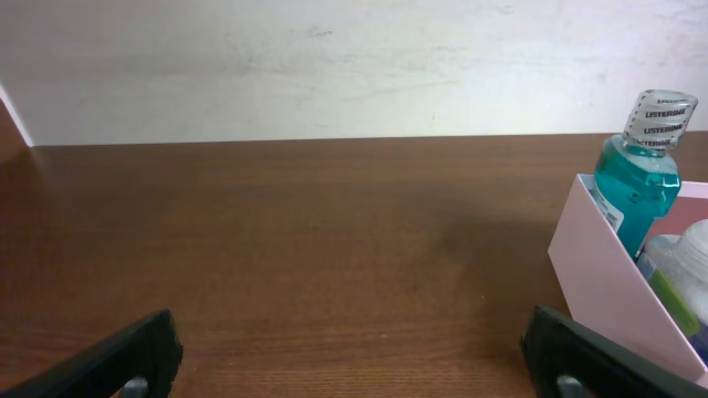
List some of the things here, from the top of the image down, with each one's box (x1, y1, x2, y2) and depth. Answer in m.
teal mouthwash bottle: [593, 90, 697, 262]; 0.250 m
pink box: [549, 175, 708, 388]; 0.260 m
clear plastic bottle: [637, 220, 708, 365]; 0.204 m

